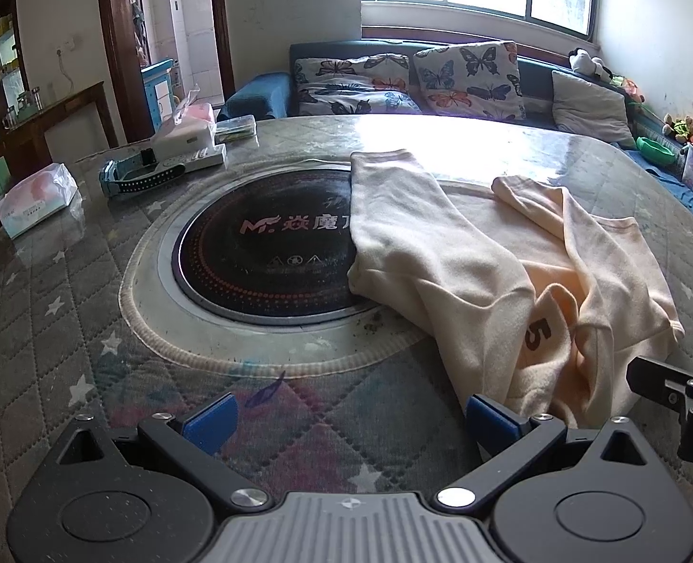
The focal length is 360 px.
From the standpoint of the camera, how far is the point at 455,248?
241 mm

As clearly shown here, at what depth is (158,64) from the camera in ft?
8.20

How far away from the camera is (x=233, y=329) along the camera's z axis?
22.5 centimetres

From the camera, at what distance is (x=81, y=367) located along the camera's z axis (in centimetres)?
19.8

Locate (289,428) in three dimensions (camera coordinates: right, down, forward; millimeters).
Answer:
(-30, 76, 171)

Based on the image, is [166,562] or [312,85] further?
[312,85]

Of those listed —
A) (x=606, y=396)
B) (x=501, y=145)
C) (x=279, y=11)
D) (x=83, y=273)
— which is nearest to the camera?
(x=606, y=396)

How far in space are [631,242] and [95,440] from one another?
1.388 ft

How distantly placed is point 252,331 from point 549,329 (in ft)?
0.58

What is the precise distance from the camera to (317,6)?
1586 mm

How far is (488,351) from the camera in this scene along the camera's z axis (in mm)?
165

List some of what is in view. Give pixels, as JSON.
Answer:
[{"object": "tabletop", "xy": [40, 318]}]

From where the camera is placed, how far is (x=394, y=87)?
66.27 inches

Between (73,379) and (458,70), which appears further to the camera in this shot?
(458,70)

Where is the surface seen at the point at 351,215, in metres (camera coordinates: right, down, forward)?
(0.004, -0.059, 0.314)

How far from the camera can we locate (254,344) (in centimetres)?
21.5

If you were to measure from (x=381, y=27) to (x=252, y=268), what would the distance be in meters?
2.27

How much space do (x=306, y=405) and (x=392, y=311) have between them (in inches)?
3.35
